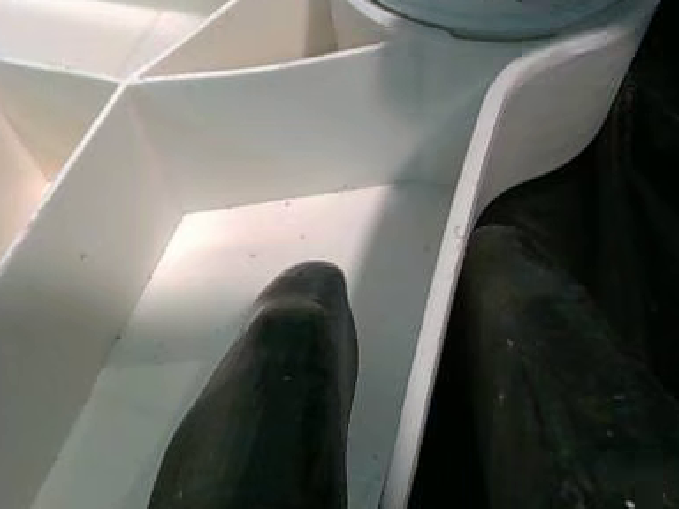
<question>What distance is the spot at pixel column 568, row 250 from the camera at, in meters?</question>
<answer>0.118 m</answer>
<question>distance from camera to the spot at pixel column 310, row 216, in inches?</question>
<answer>5.4 in</answer>
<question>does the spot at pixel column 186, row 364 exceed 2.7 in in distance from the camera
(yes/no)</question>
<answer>yes</answer>
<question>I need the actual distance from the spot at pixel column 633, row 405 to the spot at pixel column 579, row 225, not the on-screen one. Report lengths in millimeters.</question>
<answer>63 mm</answer>
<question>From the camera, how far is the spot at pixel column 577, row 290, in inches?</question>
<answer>3.1 in</answer>
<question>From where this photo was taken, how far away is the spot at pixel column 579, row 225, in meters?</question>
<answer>0.122 m</answer>
